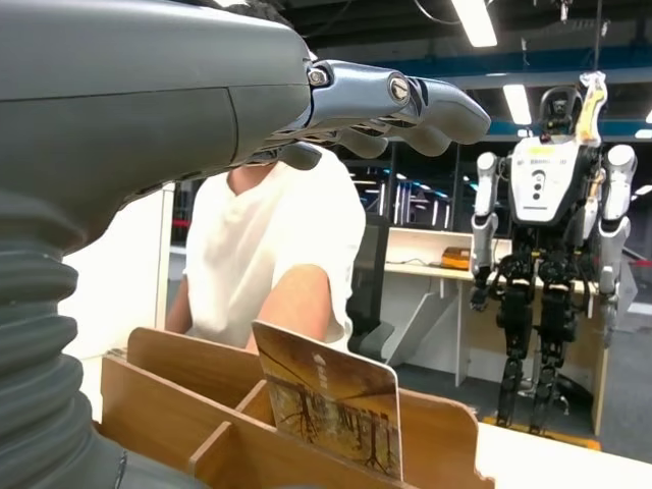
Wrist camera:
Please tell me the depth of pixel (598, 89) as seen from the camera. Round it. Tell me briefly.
Maybe 1.7 m.
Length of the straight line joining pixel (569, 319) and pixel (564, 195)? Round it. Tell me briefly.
0.5 m or so.
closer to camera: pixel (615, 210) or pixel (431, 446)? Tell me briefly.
Pixel (431, 446), by the look of it.
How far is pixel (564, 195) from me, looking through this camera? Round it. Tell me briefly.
1.8 m, roughly.
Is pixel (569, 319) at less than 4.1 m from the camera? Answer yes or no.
Yes.
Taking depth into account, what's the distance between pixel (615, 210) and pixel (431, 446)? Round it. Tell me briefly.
Close to 1.9 m.
